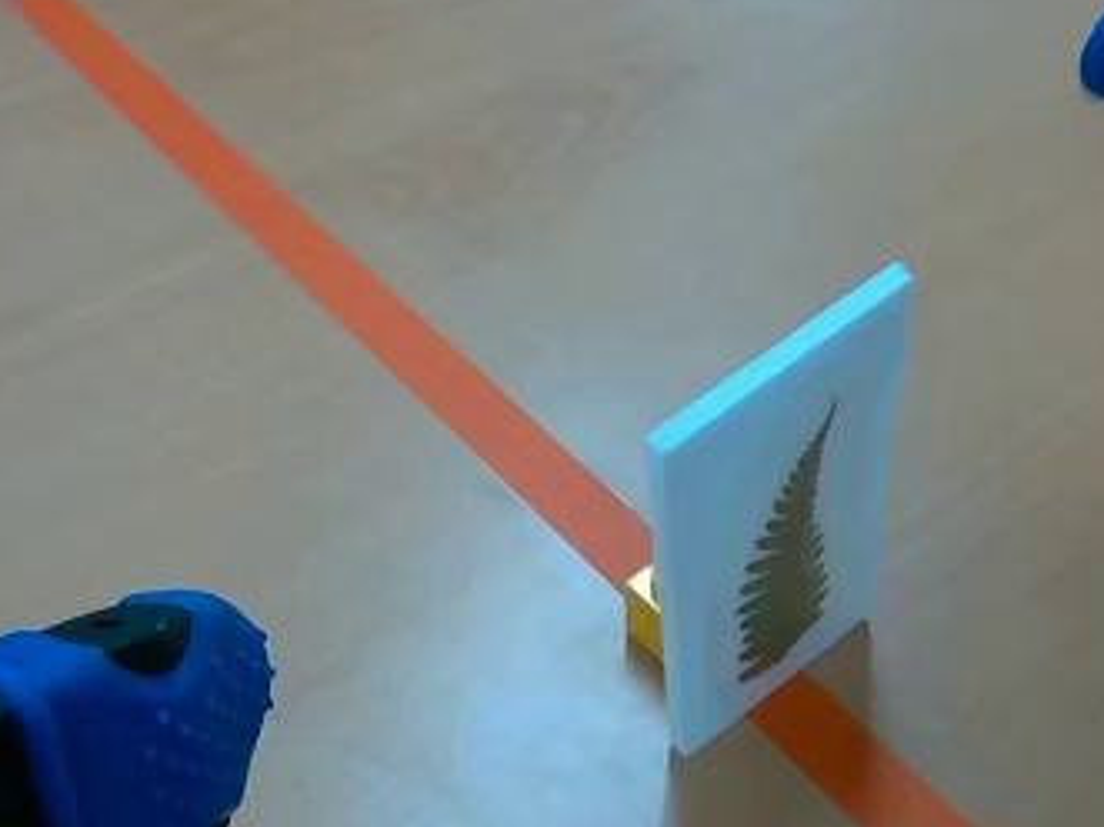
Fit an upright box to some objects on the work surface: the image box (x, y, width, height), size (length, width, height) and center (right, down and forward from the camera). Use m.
1. white rectangular card: [647, 267, 267, 487], [0.069, 0.022, 0.096], [0.049, 0.028, 0.273] m

